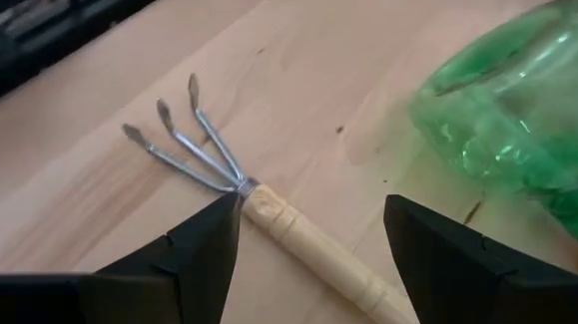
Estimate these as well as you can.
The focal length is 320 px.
**Question:** Compute the depth of the wooden-handled rake located at x=297, y=237 in camera coordinates. Report lengths in cm.
**Answer:** approximately 14.9 centimeters

**Question:** How much extra depth does the spot at x=477, y=204 have over the spot at x=324, y=269? Report lengths in cm.
**Answer:** approximately 3.9 centimeters

**Question:** Find the depth of the spot at x=544, y=16. Report lengths in cm.
**Answer:** approximately 13.6 centimeters

**Question:** Say the depth of the spot at x=98, y=101. Report lengths in cm.
**Answer:** approximately 17.2 centimeters

**Question:** please estimate depth for the spot at x=423, y=131
Report lengths in cm.
**Answer:** approximately 17.4 centimeters

**Question:** Estimate how far from the lens the spot at x=212, y=217 is. Report lengths in cm.
**Answer:** approximately 8.4 centimeters

